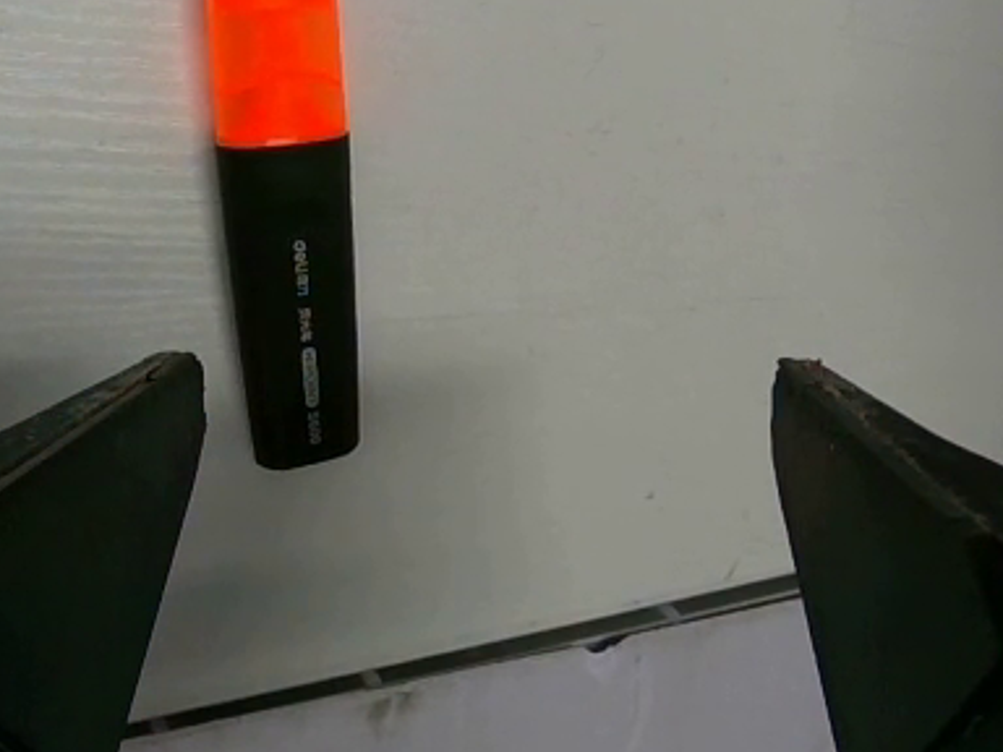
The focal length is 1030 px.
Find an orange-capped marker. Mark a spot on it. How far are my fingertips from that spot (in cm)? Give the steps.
Where the fingertips would meet: at (481, 381), depth ≈ 14.9 cm
Orange-capped marker: at (272, 27), depth ≈ 19.9 cm
Ahead = object depth - fingertip depth = 19.9 - 14.9 = 5.0 cm
Right of the fingertips ≈ -4.2 cm
Down from the fingertips ≈ -6.3 cm
Total distance = √(ahead² + right² + down²) = √(5.0² + (-4.2)² + (-6.3)²) = 9.1 cm
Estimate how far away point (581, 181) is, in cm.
25.7
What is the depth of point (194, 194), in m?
0.213
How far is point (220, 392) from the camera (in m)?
0.225
